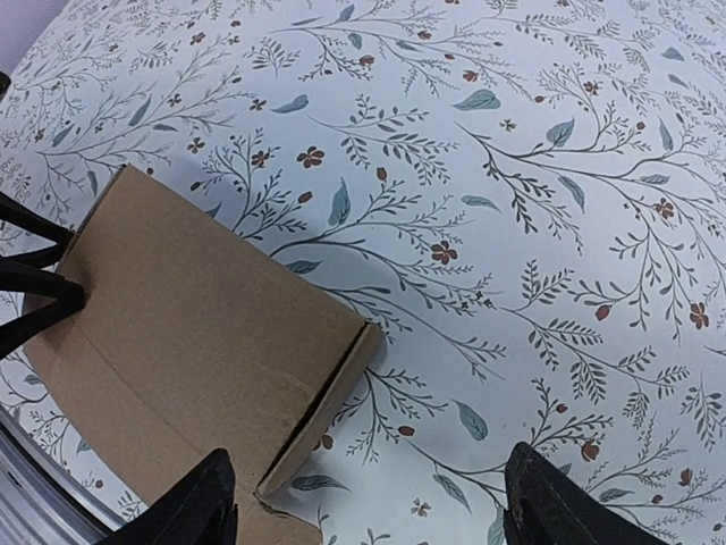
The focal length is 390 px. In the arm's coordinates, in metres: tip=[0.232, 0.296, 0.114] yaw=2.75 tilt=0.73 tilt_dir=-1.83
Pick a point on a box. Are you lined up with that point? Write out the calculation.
Box: pixel (200, 349)
Spot straight below the gripper: (391, 426)
Offset right in the image: about -0.084 m
Offset up in the image: about 0.038 m
Image right, in the arm's axes = (cos(yaw), sin(yaw)) = (cos(2.75), sin(2.75)) = (-0.924, 0.382)
Image up, in the arm's axes = (-sin(yaw), cos(yaw)) = (-0.382, -0.924)
Move = offset right * image right + offset up * image up = -0.084 * (-0.924, 0.382) + 0.038 * (-0.382, -0.924) = (0.063, -0.067) m
Target = tip + move = (0.232, 0.296) + (0.063, -0.067) = (0.295, 0.229) m
Distance to move = sqrt(0.063^2 + (-0.067)^2) = 0.092 m
Lined up (within 0.02 m)? 0.092 >= 0.02, so no
